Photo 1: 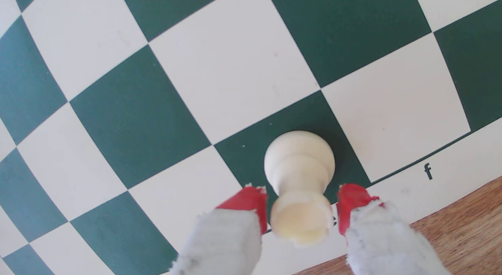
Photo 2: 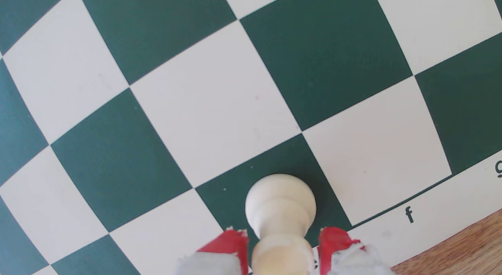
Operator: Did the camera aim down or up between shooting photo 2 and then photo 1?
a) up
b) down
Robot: b
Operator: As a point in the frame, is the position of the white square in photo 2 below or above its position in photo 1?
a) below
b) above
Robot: a
